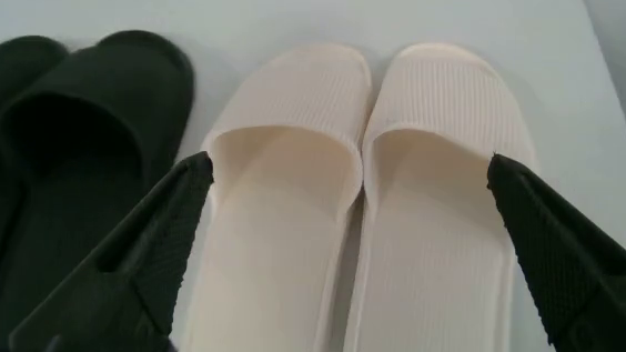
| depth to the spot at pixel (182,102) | 30 cm |
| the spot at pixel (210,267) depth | 25 cm |
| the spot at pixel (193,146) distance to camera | 30 cm |
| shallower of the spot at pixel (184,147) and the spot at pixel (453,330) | The spot at pixel (453,330) |
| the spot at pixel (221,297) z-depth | 25 cm |
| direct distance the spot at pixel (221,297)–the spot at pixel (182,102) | 16 cm |
